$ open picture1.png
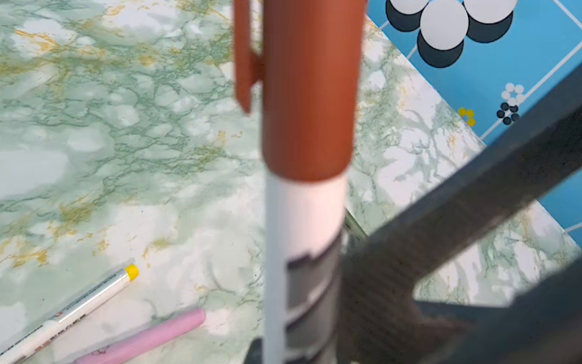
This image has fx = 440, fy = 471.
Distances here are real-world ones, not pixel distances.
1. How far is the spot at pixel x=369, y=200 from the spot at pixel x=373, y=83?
186 mm
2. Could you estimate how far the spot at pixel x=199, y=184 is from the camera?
367 mm
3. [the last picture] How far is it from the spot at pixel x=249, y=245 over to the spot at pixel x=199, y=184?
62 mm
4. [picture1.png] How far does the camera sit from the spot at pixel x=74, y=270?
290 mm
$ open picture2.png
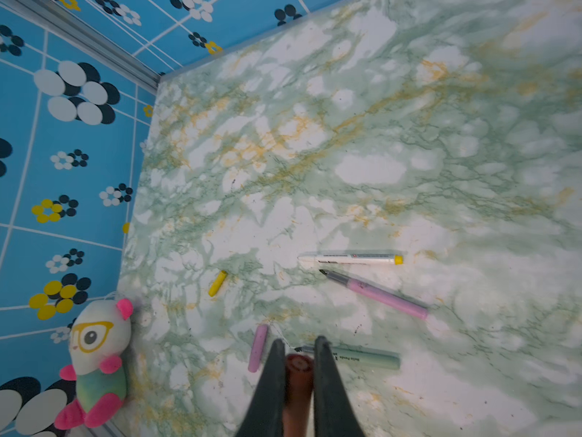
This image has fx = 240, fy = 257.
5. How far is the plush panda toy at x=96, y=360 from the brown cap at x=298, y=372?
522 mm
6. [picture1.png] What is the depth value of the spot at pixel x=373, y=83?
577 mm
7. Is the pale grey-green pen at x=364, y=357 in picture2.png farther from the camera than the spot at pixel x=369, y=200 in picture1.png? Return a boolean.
false
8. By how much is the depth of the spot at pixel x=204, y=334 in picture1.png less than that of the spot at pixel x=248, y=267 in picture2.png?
55 mm
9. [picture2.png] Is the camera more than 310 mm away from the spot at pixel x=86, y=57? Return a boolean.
true
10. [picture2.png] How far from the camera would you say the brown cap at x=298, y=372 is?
77 mm
